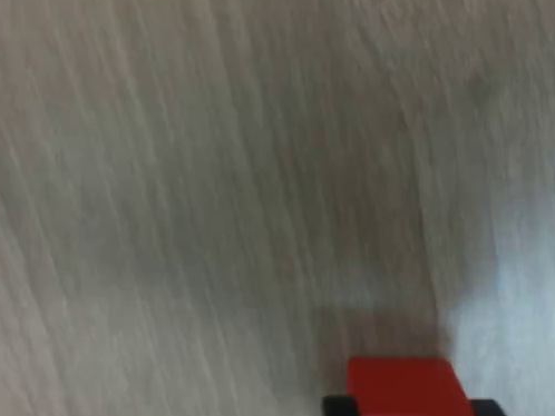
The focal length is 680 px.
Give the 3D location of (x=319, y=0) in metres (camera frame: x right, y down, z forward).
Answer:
(0.009, -0.045, 0.148)

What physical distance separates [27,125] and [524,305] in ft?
0.415

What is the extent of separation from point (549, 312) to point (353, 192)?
5.8 centimetres

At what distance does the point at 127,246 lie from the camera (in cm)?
16.6

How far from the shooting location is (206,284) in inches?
6.65

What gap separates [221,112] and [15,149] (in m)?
0.049

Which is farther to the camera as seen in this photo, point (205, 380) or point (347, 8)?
point (205, 380)

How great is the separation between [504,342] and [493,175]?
44mm

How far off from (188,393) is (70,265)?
0.045 metres

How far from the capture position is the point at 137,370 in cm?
17.6

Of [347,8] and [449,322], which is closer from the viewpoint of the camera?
[347,8]

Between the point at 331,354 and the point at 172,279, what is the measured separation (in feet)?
0.147

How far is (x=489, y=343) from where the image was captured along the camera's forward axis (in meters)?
0.172

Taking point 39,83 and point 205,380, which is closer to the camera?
point 39,83

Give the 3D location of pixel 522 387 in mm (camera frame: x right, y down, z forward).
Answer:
(62, 46, 176)

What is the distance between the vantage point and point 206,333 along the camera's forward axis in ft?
0.567

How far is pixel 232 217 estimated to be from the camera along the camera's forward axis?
0.536 ft

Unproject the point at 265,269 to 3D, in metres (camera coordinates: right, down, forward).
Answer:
(-0.003, 0.015, 0.167)

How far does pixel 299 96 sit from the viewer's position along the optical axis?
155 millimetres

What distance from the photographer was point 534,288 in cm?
16.8

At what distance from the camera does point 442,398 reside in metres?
0.154
